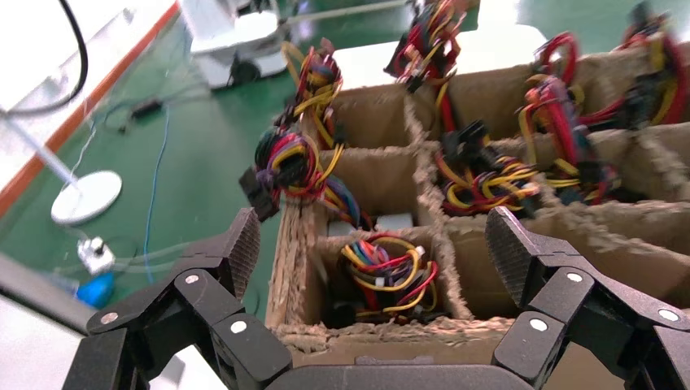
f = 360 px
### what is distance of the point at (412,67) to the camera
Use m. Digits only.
0.348

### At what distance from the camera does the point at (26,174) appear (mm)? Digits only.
2391

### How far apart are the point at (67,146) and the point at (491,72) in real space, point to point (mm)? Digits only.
3027

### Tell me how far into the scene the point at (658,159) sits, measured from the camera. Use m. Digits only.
0.274

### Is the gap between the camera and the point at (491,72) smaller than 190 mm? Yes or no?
no

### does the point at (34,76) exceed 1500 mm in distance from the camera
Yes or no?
yes

